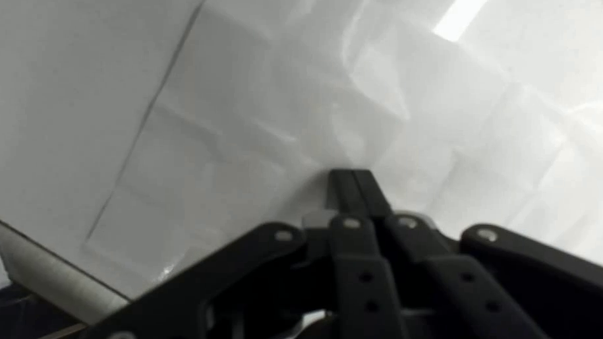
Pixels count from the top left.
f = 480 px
how about the surface at (259, 177), is it farther than 10 centimeters from the camera
True or false? Answer: True.
distance camera the surface at (307, 30)
Tell me briefly. Answer: The depth of the surface at (307, 30) is 16 centimeters.
Checking: how far is the napkin at (292, 91) from the surface at (307, 30)? Tell me briefly. Answer: The straight-line distance between the napkin at (292, 91) and the surface at (307, 30) is 2 centimeters.
Measure the surface at (192, 202) to the surface at (597, 88), straight line. Tell me briefly. Answer: Measured in 3D, the distance from the surface at (192, 202) to the surface at (597, 88) is 14 centimeters.
How far apart are the surface at (196, 198) and the surface at (372, 103) in real space, point to point? Tell me briefly. Answer: Between the surface at (196, 198) and the surface at (372, 103), the distance is 7 centimeters.
